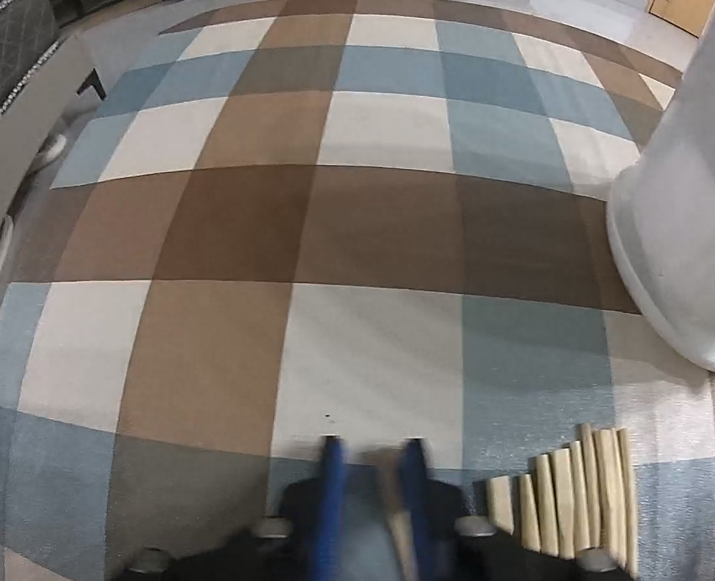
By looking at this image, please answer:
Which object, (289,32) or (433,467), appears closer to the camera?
(433,467)

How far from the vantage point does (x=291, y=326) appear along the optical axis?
5.61 inches

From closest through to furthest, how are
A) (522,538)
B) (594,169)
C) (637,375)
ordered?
1. (522,538)
2. (637,375)
3. (594,169)

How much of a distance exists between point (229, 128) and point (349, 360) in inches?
5.66

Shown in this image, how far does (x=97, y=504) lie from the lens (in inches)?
4.35

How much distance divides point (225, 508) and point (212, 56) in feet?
0.926

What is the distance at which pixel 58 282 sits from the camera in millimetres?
156

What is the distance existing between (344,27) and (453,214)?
0.642 feet

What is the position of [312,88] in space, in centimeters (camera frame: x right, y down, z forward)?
(-2.6, -11.9, 21.3)

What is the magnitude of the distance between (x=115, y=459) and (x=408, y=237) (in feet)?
0.467

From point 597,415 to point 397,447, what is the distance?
0.252ft

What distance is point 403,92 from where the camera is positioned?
0.689 feet

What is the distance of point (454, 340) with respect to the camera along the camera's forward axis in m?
0.139

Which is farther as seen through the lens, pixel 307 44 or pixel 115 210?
pixel 307 44

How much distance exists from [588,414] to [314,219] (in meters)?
0.132

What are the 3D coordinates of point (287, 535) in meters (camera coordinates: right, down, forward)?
(-0.015, 0.051, 0.072)

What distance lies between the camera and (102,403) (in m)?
0.129

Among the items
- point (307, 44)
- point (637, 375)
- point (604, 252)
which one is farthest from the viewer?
point (307, 44)

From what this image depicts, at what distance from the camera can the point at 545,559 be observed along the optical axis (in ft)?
0.210

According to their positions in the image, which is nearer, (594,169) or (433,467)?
(433,467)

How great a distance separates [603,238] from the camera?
163 millimetres

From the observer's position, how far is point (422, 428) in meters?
0.125

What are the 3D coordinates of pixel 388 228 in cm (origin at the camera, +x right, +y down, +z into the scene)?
(1.2, -2.5, 16.2)
